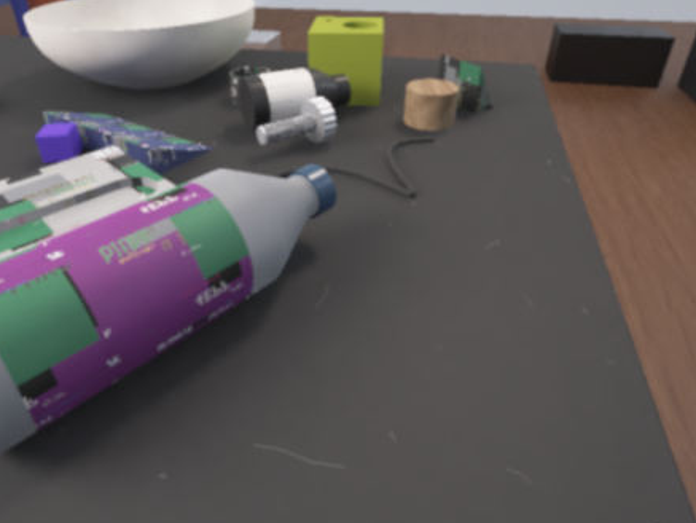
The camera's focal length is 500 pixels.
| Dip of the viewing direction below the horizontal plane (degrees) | 37 |
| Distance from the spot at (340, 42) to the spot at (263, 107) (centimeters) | 11.4 |
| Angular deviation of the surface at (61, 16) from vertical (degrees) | 10 |
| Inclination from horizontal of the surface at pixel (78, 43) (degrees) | 82 |
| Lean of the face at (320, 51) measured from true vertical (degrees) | 0 |
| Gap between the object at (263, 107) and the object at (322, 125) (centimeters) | 0.7 |
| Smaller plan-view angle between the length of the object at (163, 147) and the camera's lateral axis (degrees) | 32 |
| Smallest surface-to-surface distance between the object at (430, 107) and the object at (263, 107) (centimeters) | 5.2 |
